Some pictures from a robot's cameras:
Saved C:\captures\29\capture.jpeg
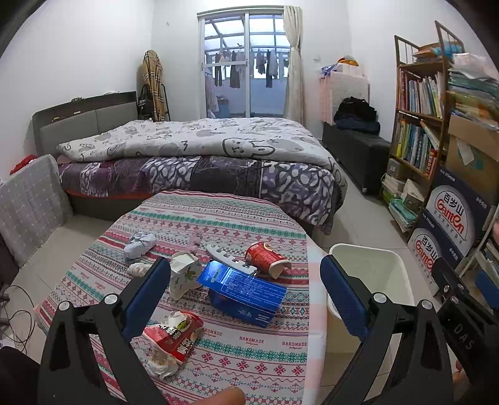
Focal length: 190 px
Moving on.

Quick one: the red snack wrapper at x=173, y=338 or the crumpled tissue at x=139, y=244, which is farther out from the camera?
The crumpled tissue
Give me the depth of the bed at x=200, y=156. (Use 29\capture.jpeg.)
0.787m
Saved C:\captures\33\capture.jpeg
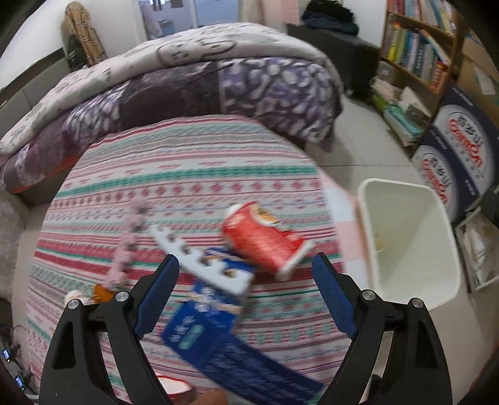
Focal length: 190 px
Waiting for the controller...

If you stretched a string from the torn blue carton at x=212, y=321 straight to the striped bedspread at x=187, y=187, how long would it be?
0.191m
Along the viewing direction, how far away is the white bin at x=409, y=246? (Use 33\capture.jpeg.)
0.326m
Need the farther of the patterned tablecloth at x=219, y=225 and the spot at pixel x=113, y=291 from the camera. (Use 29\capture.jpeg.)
The patterned tablecloth at x=219, y=225
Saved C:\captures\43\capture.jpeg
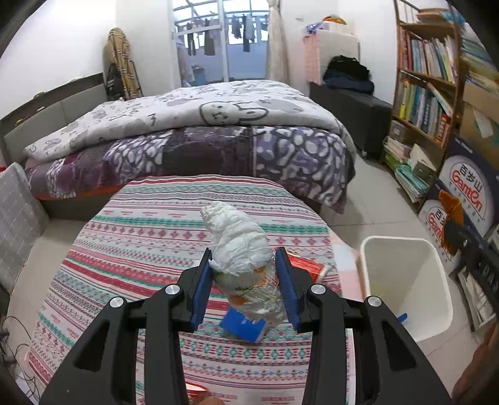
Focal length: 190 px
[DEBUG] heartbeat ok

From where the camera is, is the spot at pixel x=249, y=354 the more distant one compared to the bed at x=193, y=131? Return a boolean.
False
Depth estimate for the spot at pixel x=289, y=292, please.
0.078m
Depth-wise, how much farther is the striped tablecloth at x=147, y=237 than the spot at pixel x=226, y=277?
0.257m
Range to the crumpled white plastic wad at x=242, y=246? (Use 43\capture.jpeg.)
0.103m
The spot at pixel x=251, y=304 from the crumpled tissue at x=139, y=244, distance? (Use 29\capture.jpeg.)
0.302m
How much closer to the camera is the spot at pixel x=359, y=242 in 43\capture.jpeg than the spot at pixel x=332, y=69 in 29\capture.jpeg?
0.950m
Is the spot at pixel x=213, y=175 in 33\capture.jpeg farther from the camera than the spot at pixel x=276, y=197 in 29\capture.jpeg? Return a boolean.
False
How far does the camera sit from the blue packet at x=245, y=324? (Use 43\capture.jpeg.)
0.216m
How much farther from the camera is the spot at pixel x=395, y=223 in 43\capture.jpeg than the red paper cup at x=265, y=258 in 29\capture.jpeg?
0.317m
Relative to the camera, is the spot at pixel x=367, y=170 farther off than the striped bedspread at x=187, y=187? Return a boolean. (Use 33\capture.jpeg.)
True
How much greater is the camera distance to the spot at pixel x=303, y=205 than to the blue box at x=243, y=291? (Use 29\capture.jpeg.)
0.352m
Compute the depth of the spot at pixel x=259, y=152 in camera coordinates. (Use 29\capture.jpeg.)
0.730m
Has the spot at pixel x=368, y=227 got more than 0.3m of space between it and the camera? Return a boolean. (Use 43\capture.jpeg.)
True
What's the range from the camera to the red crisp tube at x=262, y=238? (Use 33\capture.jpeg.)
0.183m
